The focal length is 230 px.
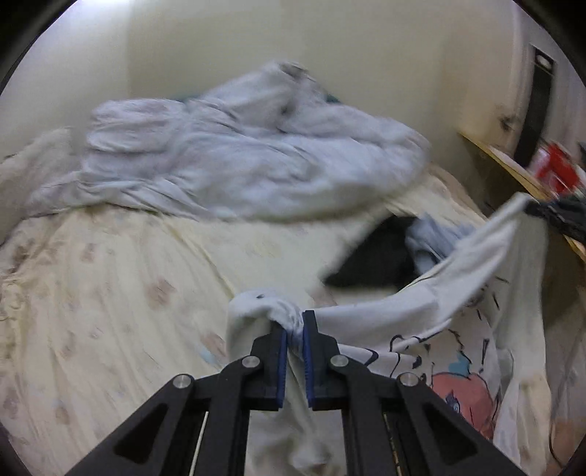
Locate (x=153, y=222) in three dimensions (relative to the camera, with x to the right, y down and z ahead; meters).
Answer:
(-0.337, -0.084, 0.466)

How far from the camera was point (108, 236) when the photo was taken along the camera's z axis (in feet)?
1.396

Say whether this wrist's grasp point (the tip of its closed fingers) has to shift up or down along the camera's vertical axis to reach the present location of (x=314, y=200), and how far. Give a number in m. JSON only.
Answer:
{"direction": "up", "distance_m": 0.153}

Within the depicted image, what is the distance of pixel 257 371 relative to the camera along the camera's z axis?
71mm

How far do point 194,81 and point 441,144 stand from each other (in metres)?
1.255

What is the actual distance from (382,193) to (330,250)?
0.213m

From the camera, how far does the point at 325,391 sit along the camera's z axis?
65mm

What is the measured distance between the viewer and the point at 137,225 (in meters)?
0.456

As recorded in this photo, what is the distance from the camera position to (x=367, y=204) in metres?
0.502

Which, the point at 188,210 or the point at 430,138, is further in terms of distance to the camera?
the point at 430,138

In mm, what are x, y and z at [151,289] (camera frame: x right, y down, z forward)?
(-253, 56, 344)

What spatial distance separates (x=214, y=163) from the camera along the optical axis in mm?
513

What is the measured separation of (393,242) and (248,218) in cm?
29.7

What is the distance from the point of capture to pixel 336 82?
755 millimetres

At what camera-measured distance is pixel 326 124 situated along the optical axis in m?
0.691

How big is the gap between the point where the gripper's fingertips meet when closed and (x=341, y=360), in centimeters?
5.8

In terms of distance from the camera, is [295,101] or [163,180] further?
[295,101]

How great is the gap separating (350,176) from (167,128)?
57.7cm

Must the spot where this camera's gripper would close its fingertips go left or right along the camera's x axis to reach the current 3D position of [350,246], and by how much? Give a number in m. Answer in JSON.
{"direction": "right", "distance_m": 0.110}

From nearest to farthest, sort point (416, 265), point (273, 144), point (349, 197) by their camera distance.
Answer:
point (416, 265)
point (349, 197)
point (273, 144)

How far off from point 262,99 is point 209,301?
742mm

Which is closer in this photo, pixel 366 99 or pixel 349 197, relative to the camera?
pixel 349 197

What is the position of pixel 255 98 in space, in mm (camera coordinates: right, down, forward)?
(-146, -595, 694)

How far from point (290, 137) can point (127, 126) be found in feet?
1.818

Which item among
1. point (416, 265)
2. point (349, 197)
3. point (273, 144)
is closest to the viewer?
point (416, 265)

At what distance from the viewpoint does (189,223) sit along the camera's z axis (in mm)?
467

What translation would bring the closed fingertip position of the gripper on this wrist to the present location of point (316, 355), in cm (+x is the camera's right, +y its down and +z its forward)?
(0.9, 0.3, -4.8)
